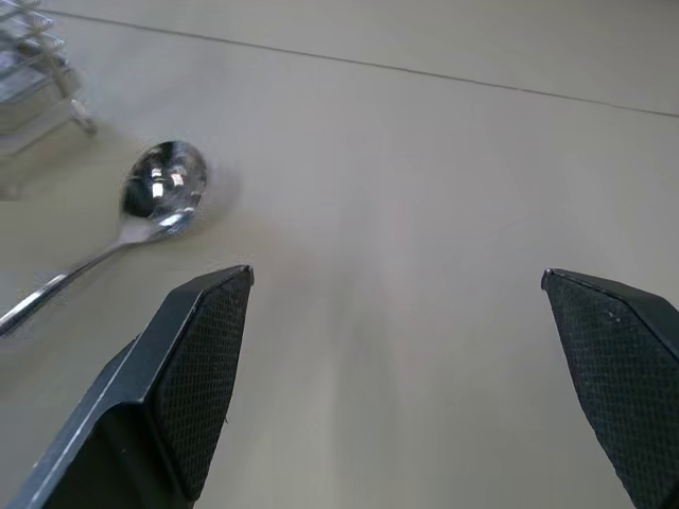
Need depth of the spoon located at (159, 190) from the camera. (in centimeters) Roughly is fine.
18 centimeters

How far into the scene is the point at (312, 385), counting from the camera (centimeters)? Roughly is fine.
15 centimeters

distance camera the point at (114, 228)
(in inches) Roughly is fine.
7 inches

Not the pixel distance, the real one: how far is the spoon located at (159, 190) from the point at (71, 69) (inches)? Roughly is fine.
3 inches

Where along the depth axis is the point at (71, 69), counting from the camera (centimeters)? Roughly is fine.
21 centimeters

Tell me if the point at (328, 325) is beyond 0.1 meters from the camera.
Yep

